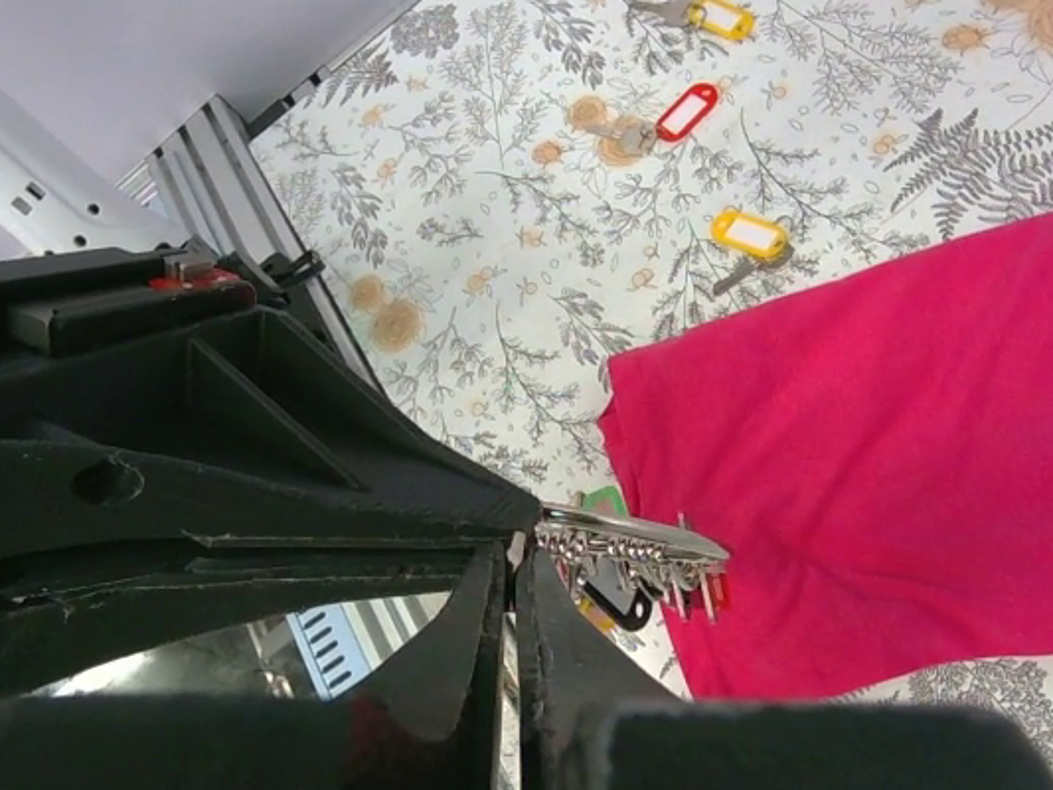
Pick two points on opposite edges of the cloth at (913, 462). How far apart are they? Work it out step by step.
True span ≈ 21.3 cm
Edges: (860, 271), (969, 659)
Span in the image = √((969 − 860)² + (659 − 271)²) = 403 px
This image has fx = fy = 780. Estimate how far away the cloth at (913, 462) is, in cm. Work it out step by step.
Distance = focal length × true span ÷ span in the image = 780 × 21.3 ÷ 403 = 41.2 cm
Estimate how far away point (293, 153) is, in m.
0.636
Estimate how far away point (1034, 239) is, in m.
0.400
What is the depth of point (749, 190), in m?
0.481
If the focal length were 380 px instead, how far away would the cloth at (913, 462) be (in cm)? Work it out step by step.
Distance = focal length × true span ÷ span in the image = 380 × 21.3 ÷ 403 = 20.1 cm
